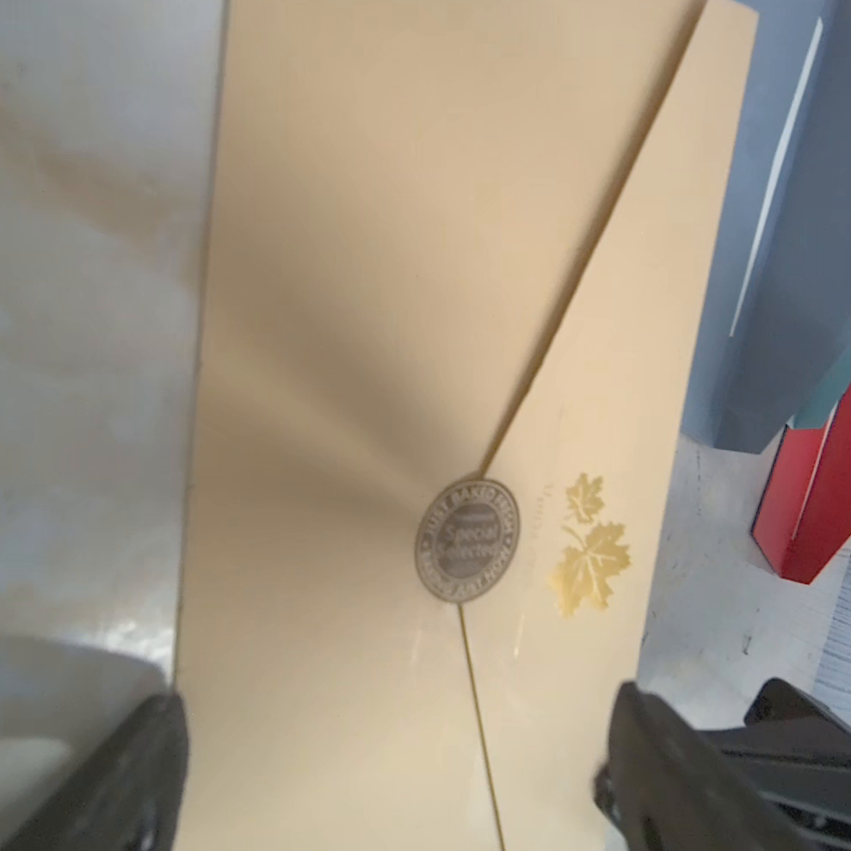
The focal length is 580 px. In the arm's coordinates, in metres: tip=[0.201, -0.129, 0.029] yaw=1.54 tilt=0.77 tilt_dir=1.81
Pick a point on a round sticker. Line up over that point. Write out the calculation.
Round sticker: at (469, 539)
Spot straight below the gripper: (327, 661)
Gap right in the picture ≈ 0.034 m
Gap up in the picture ≈ 0.012 m
Picture right, in the arm's axes = (cos(yaw), sin(yaw)) = (cos(1.54), sin(1.54)) = (0.031, 1.000)
Picture up, in the arm's axes = (-sin(yaw), cos(yaw)) = (-1.000, 0.031)
Move = gap right * picture right + gap up * picture up = 0.034 * (0.031, 1.000) + 0.012 * (-1.000, 0.031) = (-0.011, 0.034) m
New position = tip + move = (0.201, -0.129) + (-0.011, 0.034) = (0.190, -0.095) m
Distance to move = sqrt((-0.011)^2 + 0.034^2) = 0.036 m
Lined up before the move (within 0.02 m)? 0.036 >= 0.02, so no
